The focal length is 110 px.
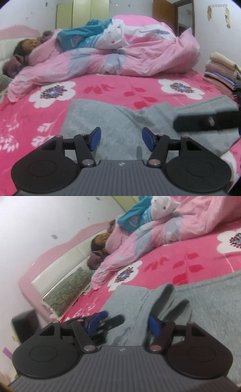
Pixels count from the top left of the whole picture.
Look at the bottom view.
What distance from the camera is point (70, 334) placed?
7.7cm

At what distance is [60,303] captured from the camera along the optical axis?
0.71m

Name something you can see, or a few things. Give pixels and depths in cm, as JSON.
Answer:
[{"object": "headboard", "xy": [60, 259], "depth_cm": 101.7}]

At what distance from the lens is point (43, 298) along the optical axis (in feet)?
2.77

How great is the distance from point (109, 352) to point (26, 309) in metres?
1.16

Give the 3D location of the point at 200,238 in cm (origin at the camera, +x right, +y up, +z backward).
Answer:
(34.3, 22.0, -36.8)

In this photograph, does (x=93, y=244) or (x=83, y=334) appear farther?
(x=93, y=244)

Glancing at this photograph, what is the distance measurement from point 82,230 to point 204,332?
1.56 meters

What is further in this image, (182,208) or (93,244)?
(93,244)

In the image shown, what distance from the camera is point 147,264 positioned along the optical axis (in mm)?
538

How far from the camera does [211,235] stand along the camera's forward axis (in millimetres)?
323

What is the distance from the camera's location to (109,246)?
993 mm

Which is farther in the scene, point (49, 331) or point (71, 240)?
point (71, 240)

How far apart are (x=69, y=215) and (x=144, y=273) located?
146.2 centimetres

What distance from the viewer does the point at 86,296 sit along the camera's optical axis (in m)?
0.77

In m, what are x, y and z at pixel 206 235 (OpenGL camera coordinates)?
(0.369, 0.235, -0.349)

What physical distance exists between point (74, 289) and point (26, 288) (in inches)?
21.20

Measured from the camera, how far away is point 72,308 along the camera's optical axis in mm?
718
